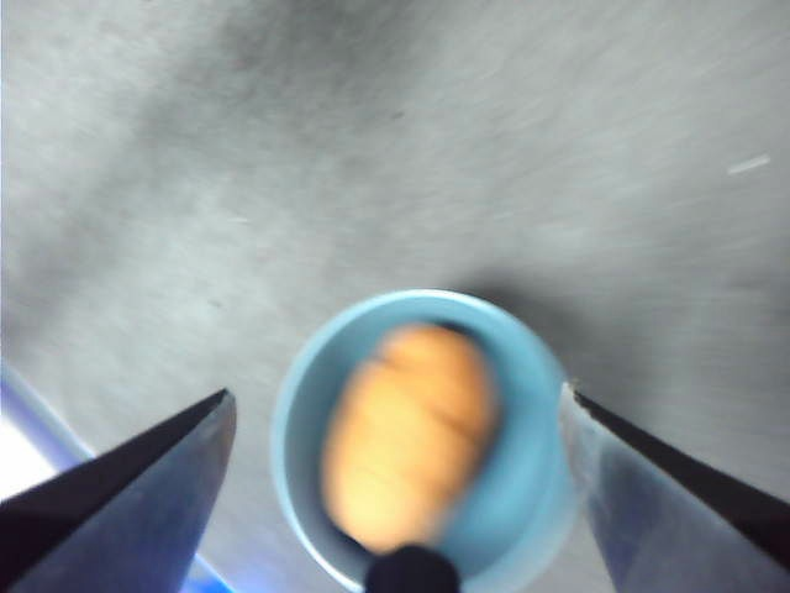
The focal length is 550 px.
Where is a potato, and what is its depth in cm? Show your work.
Location: (407, 433)
Edge pixels: (349, 536), (464, 336)
Size in pixels = √((464 − 349)² + (536 − 336)²) = 231 px
True size ≈ 9.2 cm
Depth = focal length × true size / size in pixels = 550 × 9.2 / 231 = 21.9 cm
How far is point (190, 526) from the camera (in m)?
0.076
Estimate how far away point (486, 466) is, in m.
0.240
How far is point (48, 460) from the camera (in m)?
0.333
